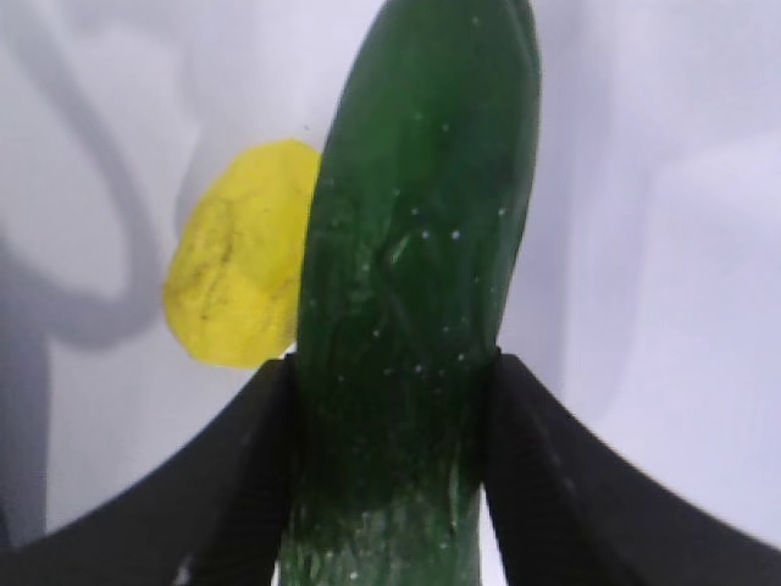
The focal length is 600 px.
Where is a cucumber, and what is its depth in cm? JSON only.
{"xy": [415, 294], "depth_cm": 10.0}
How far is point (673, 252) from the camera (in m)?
0.19
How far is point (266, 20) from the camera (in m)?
0.19
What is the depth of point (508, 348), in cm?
19.6
